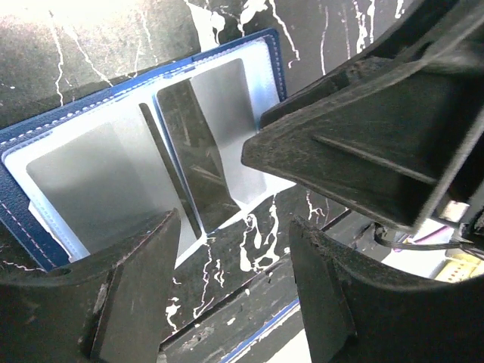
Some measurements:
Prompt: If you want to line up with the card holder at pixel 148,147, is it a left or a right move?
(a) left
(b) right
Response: (a)

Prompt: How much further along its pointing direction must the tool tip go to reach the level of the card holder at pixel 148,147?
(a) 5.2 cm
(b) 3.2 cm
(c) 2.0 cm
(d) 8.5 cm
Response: (c)

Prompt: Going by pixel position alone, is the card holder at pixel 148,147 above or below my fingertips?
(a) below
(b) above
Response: (b)

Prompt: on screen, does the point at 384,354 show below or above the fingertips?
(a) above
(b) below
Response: (b)

